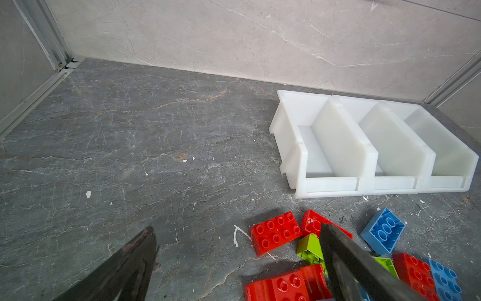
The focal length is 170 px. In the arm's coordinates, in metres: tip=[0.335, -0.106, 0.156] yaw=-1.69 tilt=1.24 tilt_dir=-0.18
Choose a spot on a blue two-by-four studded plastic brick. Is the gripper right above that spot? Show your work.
Blue two-by-four studded plastic brick: at (383, 230)
Where the gripper would land: (218, 280)
Gap right in the picture ≈ 0.237 m
Gap up in the picture ≈ 0.057 m
Picture right, in the arm's axes = (cos(yaw), sin(yaw)) = (cos(-1.69), sin(-1.69)) = (-0.119, -0.993)
Picture up, in the arm's axes = (-sin(yaw), cos(yaw)) = (0.993, -0.119)
Move = gap right × picture right + gap up × picture up = 0.237 × (-0.119, -0.993) + 0.057 × (0.993, -0.119) = (0.028, -0.242) m
Target = tip + move = (0.335, -0.106) + (0.028, -0.242) = (0.363, -0.348) m
Distance to move = √(0.028² + (-0.242)²) = 0.244 m
Lined up (within 0.02 m)? 0.244 ≥ 0.02, so no
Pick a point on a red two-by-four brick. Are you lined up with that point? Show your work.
Red two-by-four brick: at (274, 232)
Where the gripper would land: (218, 280)
Gap right in the picture ≈ 0.068 m
Gap up in the picture ≈ 0.045 m
Picture right, in the arm's axes = (cos(yaw), sin(yaw)) = (cos(-1.69), sin(-1.69)) = (-0.119, -0.993)
Picture up, in the arm's axes = (-sin(yaw), cos(yaw)) = (0.993, -0.119)
Move = gap right × picture right + gap up × picture up = 0.068 × (-0.119, -0.993) + 0.045 × (0.993, -0.119) = (0.037, -0.073) m
Target = tip + move = (0.335, -0.106) + (0.037, -0.073) = (0.372, -0.179) m
Distance to move = √(0.037² + (-0.073)²) = 0.082 m
Lined up (within 0.02 m)? 0.082 ≥ 0.02, so no
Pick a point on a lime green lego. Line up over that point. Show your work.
Lime green lego: at (309, 252)
Where the gripper would land: (218, 280)
Gap right in the picture ≈ 0.108 m
Gap up in the picture ≈ 0.025 m
Picture right, in the arm's axes = (cos(yaw), sin(yaw)) = (cos(-1.69), sin(-1.69)) = (-0.119, -0.993)
Picture up, in the arm's axes = (-sin(yaw), cos(yaw)) = (0.993, -0.119)
Move = gap right × picture right + gap up × picture up = 0.108 × (-0.119, -0.993) + 0.025 × (0.993, -0.119) = (0.012, -0.110) m
Target = tip + move = (0.335, -0.106) + (0.012, -0.110) = (0.347, -0.216) m
Distance to move = √(0.012² + (-0.110)²) = 0.111 m
Lined up before the move (within 0.02 m)? 0.111 ≥ 0.02, so no
